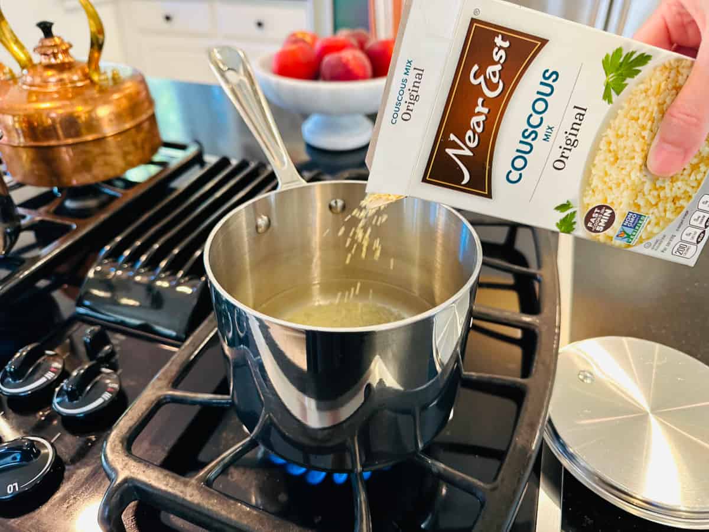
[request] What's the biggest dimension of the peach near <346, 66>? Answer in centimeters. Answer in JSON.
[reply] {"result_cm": 6.3}
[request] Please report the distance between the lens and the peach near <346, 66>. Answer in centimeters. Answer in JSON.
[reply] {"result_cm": 98.3}
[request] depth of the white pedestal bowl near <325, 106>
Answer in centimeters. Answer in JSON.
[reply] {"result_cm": 99.1}
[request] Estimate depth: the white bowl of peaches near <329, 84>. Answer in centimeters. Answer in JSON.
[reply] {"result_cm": 96.7}
